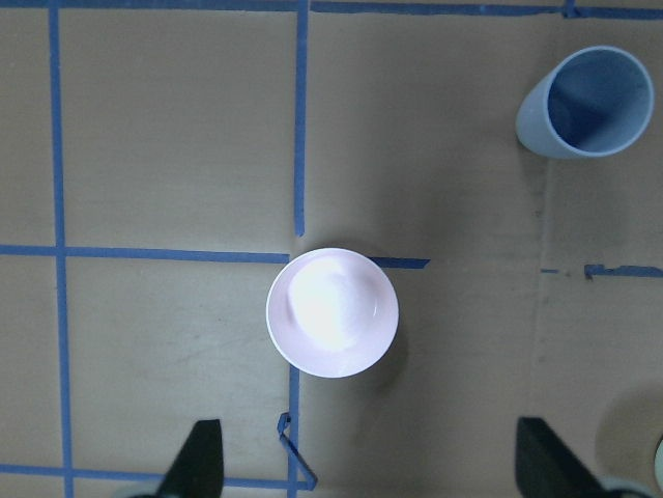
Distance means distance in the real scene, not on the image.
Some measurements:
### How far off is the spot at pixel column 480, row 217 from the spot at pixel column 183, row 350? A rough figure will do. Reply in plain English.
The segment joining the spot at pixel column 183, row 350 and the spot at pixel column 480, row 217 has a length of 32 centimetres.

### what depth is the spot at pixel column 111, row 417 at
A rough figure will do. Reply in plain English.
The range from the camera to the spot at pixel column 111, row 417 is 50 centimetres.

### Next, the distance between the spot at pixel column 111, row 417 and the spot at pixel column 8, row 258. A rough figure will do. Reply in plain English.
The distance of the spot at pixel column 111, row 417 from the spot at pixel column 8, row 258 is about 19 centimetres.

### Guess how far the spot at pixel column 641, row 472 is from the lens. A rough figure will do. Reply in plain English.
The spot at pixel column 641, row 472 has a depth from the camera of 48 centimetres.

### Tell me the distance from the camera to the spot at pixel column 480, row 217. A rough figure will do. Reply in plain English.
In camera coordinates, the spot at pixel column 480, row 217 has a depth of 46 centimetres.

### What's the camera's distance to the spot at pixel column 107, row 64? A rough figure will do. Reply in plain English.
The spot at pixel column 107, row 64 sits 46 centimetres from the camera.

